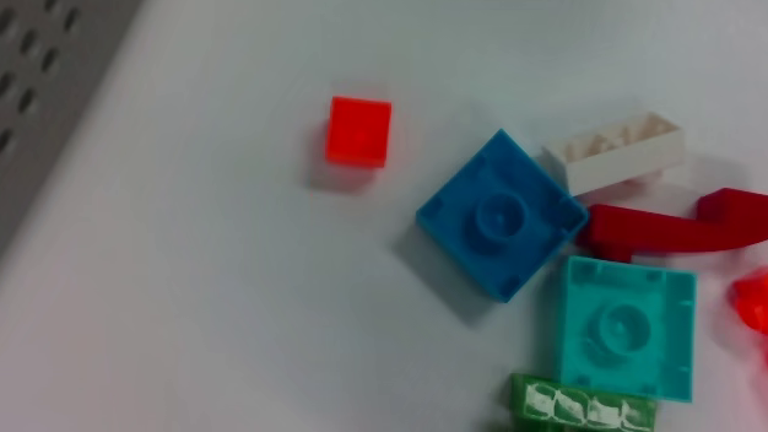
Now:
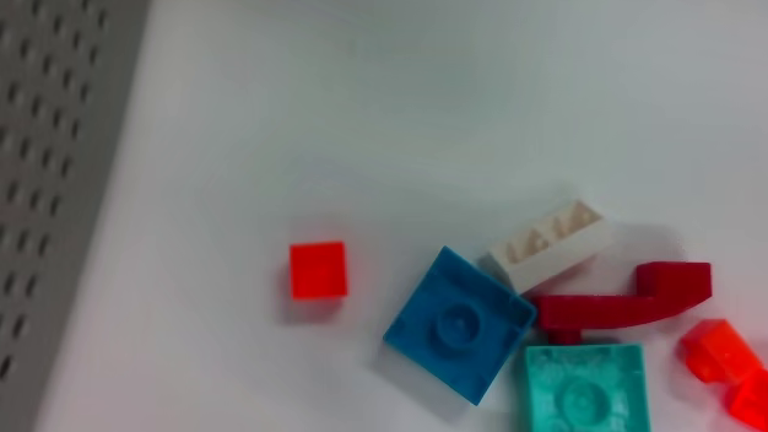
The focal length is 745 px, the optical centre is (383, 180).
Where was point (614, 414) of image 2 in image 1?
[652, 344]
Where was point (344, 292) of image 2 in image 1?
[382, 162]
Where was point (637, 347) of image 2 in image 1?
[691, 277]
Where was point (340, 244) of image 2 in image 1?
[387, 106]
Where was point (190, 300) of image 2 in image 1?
[211, 141]
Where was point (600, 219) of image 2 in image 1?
[676, 129]
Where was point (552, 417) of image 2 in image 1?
[585, 336]
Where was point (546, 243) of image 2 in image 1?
[612, 146]
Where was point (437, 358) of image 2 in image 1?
[470, 249]
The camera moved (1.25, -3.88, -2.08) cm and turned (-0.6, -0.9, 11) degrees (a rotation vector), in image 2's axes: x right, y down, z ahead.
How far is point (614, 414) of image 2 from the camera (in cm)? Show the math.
Same point in image 1: (652, 344)
Lens distortion: small
Corrected for the turn = (652, 344) rotated by (0.6, 0.9, -11) degrees = (691, 281)
Shift in y = 281 - 414 = -133 px
Pixels from centre = 281 - 180 = 101 px
Depth = (focal length * move down - pixels from centre * move ahead) / shift = (745 * (-3.88) - 101 * (-2.08)) / (-133) = (-2890.6 - (-210.08)) / (-133) = -2680.52 / (-133) = 20.2 cm
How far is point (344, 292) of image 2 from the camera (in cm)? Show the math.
Same point in image 1: (382, 162)
Lens distortion: small
Corrected for the turn = (382, 162) rotated by (0.6, 0.9, -11) degrees = (389, 154)
Shift in y = 154 - 292 = -138 px
Pixels from centre = 154 - 180 = -26 px
Depth = (focal length * move down - pixels from centre * move ahead) / shift = (745 * (-3.88) - (-26) * (-2.08)) / (-138) = (-2890.6 - 54.08) / (-138) = -2944.68 / (-138) = 21.3 cm
